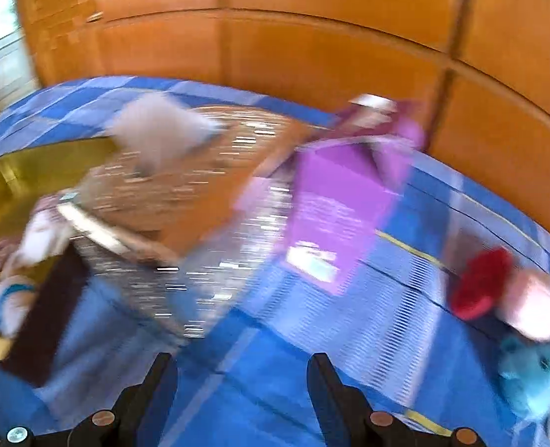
The range from the camera to point <373, 47> is 397 mm.
Along the camera's viewing axis, point <272, 377> is 191 mm out.
The tray located at <0, 199> is at a depth of 322 mm.
Point <325, 53> and the tray located at <0, 199> are 554 mm apart.
The distance between the lens and point <38, 209> is 250 mm.
The z-distance from the camera to point <451, 160> is 443 mm.
Relative to the camera, point <325, 53> sits at a depth of 441 mm.
Point <91, 362> has a depth from the camera of 180 mm.
